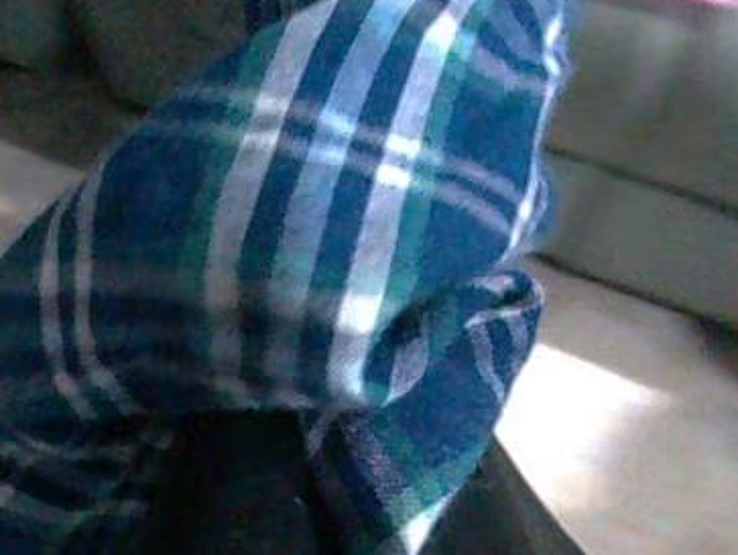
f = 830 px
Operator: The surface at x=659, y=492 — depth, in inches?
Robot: Maybe 36 in.
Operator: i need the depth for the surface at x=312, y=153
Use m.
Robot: It's about 0.07 m away.
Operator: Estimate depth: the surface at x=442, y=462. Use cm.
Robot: 7 cm, roughly.
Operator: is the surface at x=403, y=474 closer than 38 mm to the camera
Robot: No
